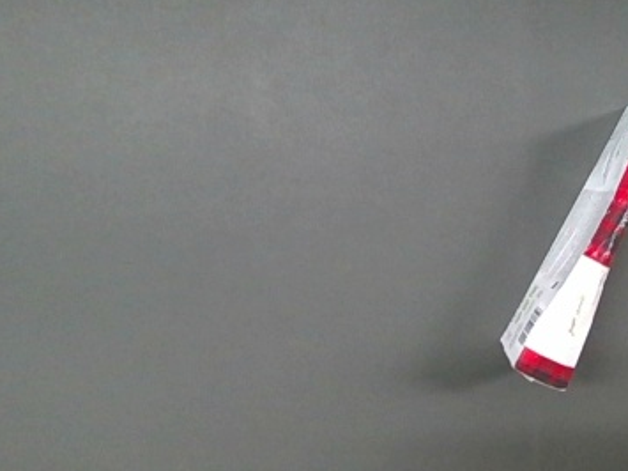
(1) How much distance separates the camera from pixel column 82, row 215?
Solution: 58.8 centimeters
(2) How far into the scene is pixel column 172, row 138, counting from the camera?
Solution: 57.3 centimeters
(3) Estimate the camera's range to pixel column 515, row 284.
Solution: 53.5 centimeters
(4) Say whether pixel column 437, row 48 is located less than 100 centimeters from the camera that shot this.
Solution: yes
